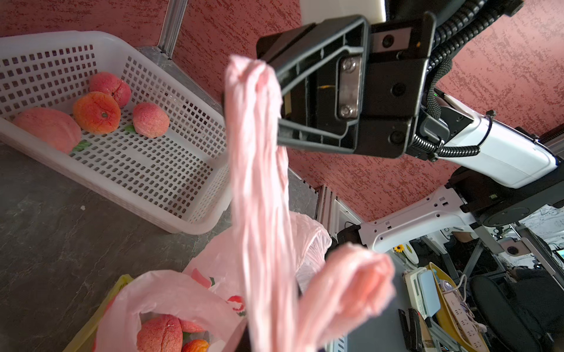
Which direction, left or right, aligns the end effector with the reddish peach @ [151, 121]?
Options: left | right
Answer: left
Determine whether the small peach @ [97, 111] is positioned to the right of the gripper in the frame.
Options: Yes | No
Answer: No
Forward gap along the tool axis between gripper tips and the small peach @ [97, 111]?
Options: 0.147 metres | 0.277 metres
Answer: 0.277 metres
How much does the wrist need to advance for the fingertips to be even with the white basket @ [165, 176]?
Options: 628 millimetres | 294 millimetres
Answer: 294 millimetres
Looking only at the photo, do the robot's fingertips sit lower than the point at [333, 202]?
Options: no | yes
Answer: yes
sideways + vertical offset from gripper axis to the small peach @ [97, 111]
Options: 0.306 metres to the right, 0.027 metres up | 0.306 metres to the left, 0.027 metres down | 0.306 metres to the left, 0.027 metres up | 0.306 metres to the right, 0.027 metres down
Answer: 0.306 metres to the left, 0.027 metres up
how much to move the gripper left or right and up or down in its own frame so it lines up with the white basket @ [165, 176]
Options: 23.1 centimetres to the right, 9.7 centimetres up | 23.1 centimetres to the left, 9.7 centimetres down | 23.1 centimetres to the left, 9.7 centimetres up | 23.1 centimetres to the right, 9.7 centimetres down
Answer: 23.1 centimetres to the left, 9.7 centimetres down
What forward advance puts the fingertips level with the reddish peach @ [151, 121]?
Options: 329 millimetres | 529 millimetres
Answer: 329 millimetres
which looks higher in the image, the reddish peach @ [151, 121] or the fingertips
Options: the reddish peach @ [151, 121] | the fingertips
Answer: the reddish peach @ [151, 121]
